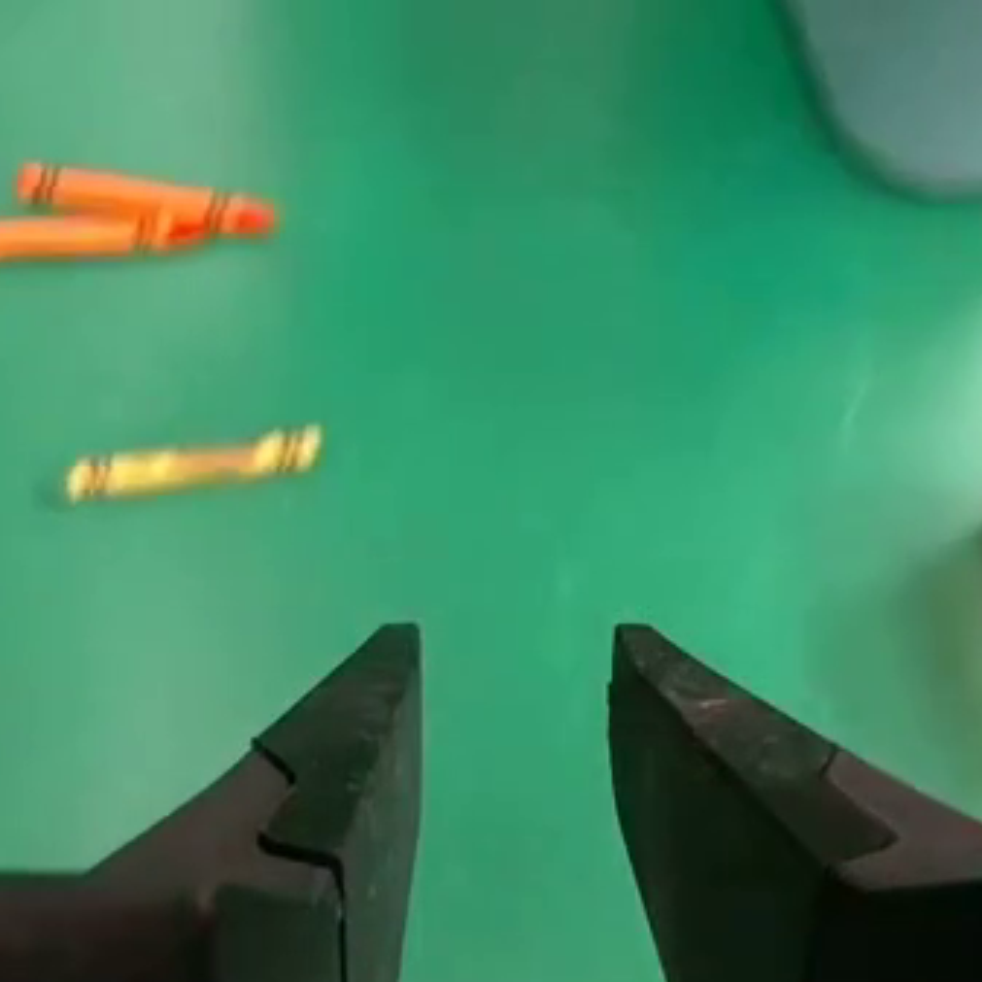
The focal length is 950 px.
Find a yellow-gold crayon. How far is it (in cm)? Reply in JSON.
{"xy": [152, 470], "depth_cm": 30.4}
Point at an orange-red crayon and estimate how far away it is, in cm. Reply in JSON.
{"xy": [56, 187], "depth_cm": 33.7}
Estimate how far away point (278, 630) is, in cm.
29.1
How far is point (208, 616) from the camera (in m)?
0.29
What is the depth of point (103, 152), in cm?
35.0
